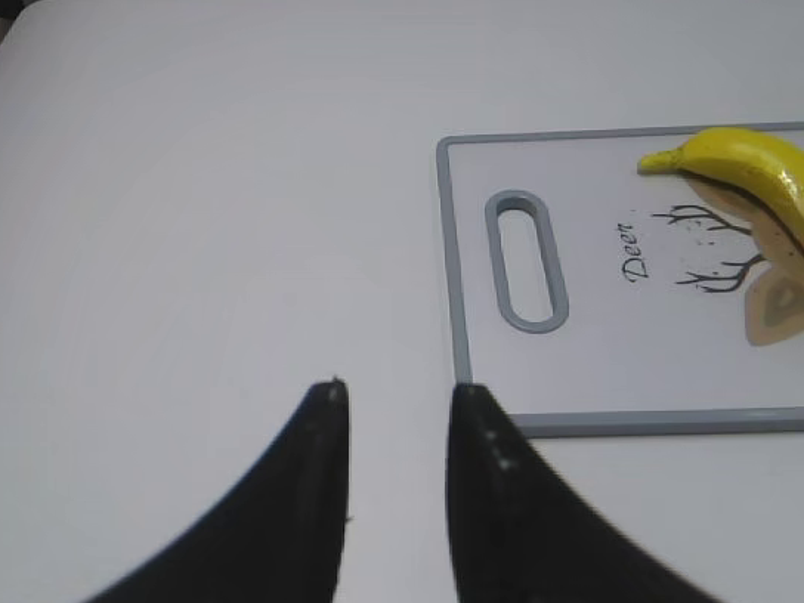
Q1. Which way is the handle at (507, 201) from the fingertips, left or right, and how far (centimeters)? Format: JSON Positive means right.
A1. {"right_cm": 7.6}

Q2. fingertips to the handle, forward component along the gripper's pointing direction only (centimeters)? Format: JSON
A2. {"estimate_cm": 35.2}

